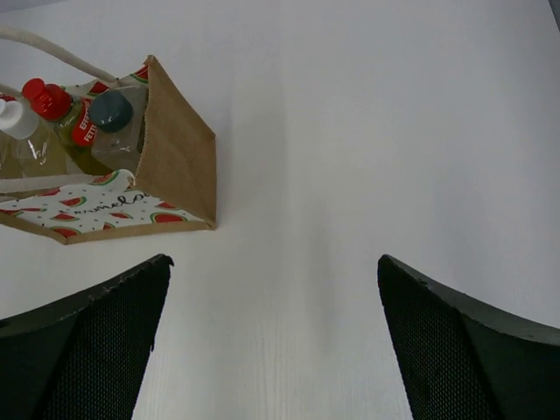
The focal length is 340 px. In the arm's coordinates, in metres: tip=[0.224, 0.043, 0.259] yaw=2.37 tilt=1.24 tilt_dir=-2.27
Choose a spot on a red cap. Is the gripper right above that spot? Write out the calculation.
Red cap: pixel (45, 96)
Where the gripper would land: (317, 309)
Error right in the picture ≈ -0.199 m
Error up in the picture ≈ 0.151 m
Picture right, in the arm's axes = (cos(yaw), sin(yaw)) = (cos(2.37), sin(2.37)) = (-0.717, 0.697)
Picture up, in the arm's axes = (-sin(yaw), cos(yaw)) = (-0.697, -0.717)
Move = error right · picture right + error up · picture up = -0.199 · (-0.717, 0.697) + 0.151 · (-0.697, -0.717) = (0.037, -0.247) m
Goal = tip + move = (0.224, 0.043) + (0.037, -0.247) = (0.261, -0.204) m
Length of the move = √(0.037² + (-0.247)²) = 0.250 m
Lined up (within 0.02 m)? 0.250 ≥ 0.02, so no
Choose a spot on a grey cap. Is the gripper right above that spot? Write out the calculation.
Grey cap: pixel (111, 111)
Where the gripper would land: (317, 309)
Error right in the picture ≈ -0.153 m
Error up in the picture ≈ 0.147 m
Picture right, in the arm's axes = (cos(yaw), sin(yaw)) = (cos(2.37), sin(2.37)) = (-0.717, 0.697)
Picture up, in the arm's axes = (-sin(yaw), cos(yaw)) = (-0.697, -0.717)
Move = error right · picture right + error up · picture up = -0.153 · (-0.717, 0.697) + 0.147 · (-0.697, -0.717) = (0.007, -0.212) m
Goal = tip + move = (0.224, 0.043) + (0.007, -0.212) = (0.231, -0.169) m
Length of the move = √(0.007² + (-0.212)²) = 0.212 m
Lined up (within 0.02 m)? 0.212 ≥ 0.02, so no
